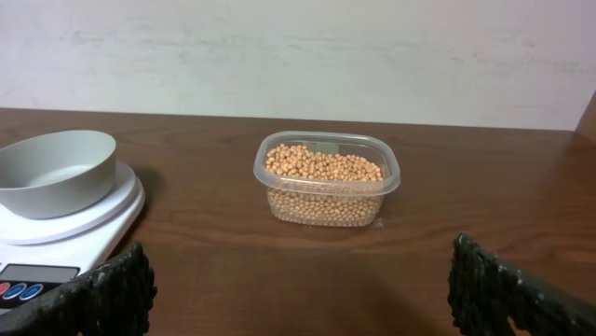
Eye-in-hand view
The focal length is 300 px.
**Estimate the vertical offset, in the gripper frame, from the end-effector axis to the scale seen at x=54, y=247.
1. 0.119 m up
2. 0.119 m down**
2

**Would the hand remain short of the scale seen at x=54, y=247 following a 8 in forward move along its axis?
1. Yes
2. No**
2

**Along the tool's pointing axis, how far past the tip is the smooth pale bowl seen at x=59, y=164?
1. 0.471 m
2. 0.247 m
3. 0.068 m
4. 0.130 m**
2

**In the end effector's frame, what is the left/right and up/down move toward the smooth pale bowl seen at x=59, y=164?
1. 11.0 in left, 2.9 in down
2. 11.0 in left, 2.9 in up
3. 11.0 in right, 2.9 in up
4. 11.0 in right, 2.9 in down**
1

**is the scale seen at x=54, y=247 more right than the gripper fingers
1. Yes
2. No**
2

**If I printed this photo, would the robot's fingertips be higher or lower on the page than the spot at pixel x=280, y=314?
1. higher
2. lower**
1

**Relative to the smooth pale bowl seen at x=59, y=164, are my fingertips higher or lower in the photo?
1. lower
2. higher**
1

